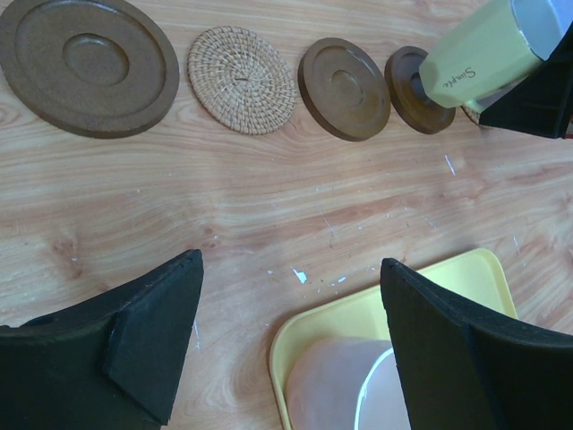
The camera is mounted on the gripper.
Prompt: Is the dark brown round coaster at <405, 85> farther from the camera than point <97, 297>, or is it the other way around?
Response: the dark brown round coaster at <405, 85>

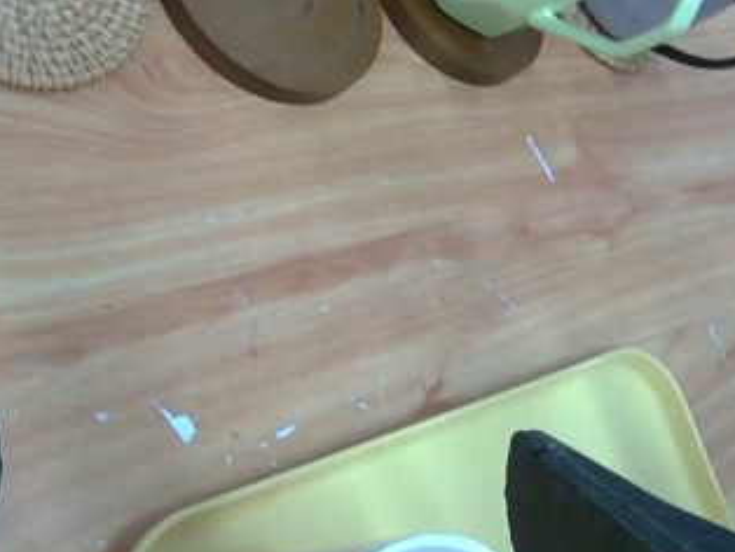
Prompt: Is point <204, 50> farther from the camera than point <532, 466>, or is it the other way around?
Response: point <204, 50>

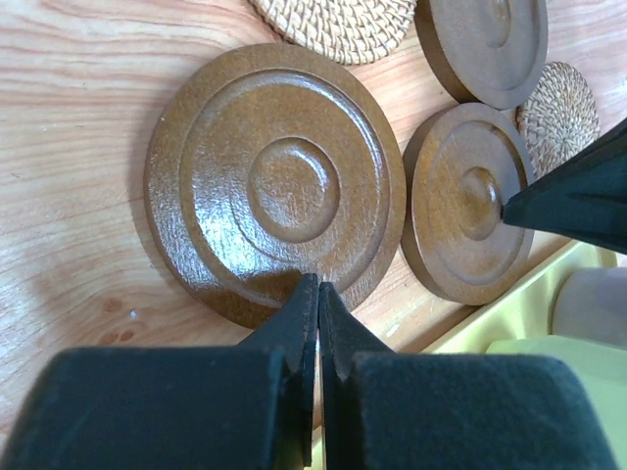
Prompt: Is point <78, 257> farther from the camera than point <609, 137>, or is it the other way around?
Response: point <609, 137>

